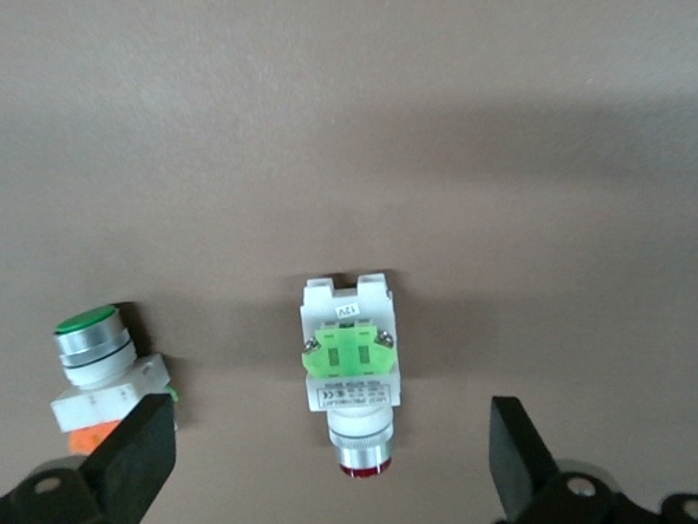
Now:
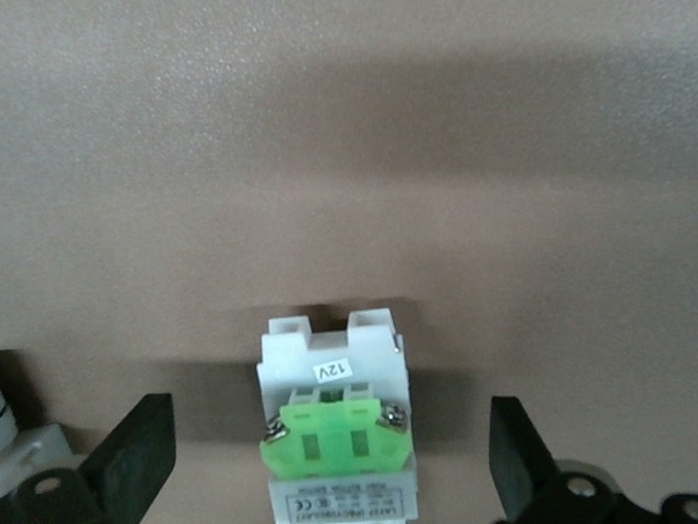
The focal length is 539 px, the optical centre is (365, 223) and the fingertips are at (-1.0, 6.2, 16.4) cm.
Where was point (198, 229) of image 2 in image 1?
[261, 223]
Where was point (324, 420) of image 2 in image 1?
[342, 339]
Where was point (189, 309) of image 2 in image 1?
[253, 275]
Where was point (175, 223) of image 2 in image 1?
[246, 219]
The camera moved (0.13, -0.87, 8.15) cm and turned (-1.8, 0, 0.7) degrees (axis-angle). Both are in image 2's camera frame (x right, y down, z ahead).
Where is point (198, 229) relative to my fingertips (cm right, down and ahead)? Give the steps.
In image 1: (261, 223)
Lens distortion: small
Without the rotation = (261, 223) rotated by (1.8, 0, -0.7) degrees = (261, 207)
Shift in x = 261 - 198 = 63 px
Pixels from centre = 261 - 365 = -104 px
Depth = (focal length · move right - pixels from centre · move ahead) / shift = (539 · 0.13 - (-104) · 8.15) / 63 = (70.07 - (-847.6)) / 63 = 917.67 / 63 = 14.6 cm
Right of the camera = (x - centre x) · depth / focal length = (198 - 365) · 14.6 / 539 = -4.5 cm
Down from the camera = (y - centre y) · depth / focal length = (229 - 223) · 14.6 / 539 = 0.2 cm
From the fingertips = (right, down, depth) - fingertips = (-4.5, 0.2, 14.6) - (-1.0, 6.2, 16.4) = (-3.5, -6.0, -1.8) cm
Would closing now pinch that exact spot? no
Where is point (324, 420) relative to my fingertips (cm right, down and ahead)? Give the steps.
In image 1: (342, 339)
Lens distortion: small
Without the rotation = (342, 339) rotated by (1.8, 0, -0.7) degrees = (343, 322)
Shift in y = 322 - 420 = -98 px
Pixels from centre = 322 - 223 = 99 px
Depth = (focal length · move down - pixels from centre · move ahead) / shift = (539 · (-0.87) - 99 · 8.15) / (-98) = (-468.93 - 806.85) / (-98) = -1275.78 / (-98) = 13.0 cm
Right of the camera = (x - centre x) · depth / focal length = (324 - 365) · 13.0 / 539 = -1.0 cm
Down from the camera = (y - centre y) · depth / focal length = (420 - 223) · 13.0 / 539 = 4.8 cm
From the fingertips = (right, down, depth) - fingertips = (-1.0, 4.8, 13.0) - (-1.0, 6.2, 16.4) = (0.0, -1.4, -3.4) cm
Would closing now pinch that exact spot? maybe
